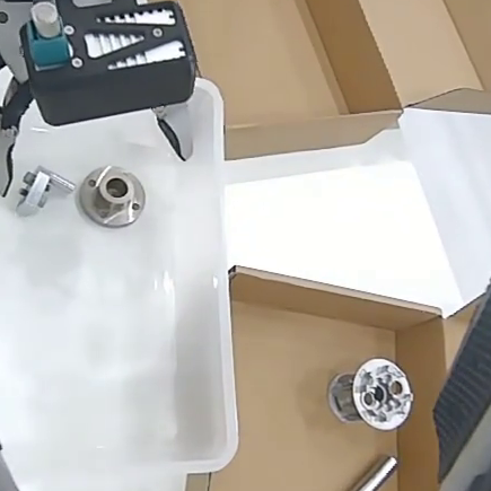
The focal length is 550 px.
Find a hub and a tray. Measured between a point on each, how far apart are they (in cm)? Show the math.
Hub: at (377, 399), depth ≈ 44.8 cm
Tray: at (130, 388), depth ≈ 43.2 cm
Gap across the image ≈ 20.0 cm
Depth gap = 44.8 - 43.2 = 1.6 cm
Total distance = √(gap across the image² + depth gap²) = √(20.0² + 1.6²) = 20.1 cm
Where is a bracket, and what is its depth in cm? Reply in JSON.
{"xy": [36, 189], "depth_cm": 44.0}
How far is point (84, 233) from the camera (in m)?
0.459
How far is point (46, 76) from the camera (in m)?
0.211
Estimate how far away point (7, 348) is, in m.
0.407
